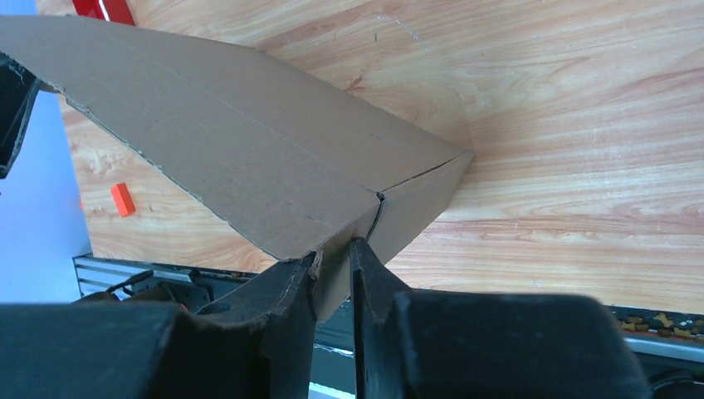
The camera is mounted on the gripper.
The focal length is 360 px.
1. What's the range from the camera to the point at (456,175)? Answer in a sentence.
The camera sees the point at (456,175) at a depth of 27.6 centimetres.
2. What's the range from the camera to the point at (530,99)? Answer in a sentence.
The camera sees the point at (530,99) at a depth of 27.4 centimetres.
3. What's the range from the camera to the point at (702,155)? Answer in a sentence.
The camera sees the point at (702,155) at a depth of 23.3 centimetres.
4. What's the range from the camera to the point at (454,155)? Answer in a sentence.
The camera sees the point at (454,155) at a depth of 26.9 centimetres.
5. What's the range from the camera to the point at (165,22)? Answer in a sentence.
The camera sees the point at (165,22) at a depth of 45.8 centimetres.
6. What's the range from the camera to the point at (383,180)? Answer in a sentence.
The camera sees the point at (383,180) at a depth of 17.0 centimetres.
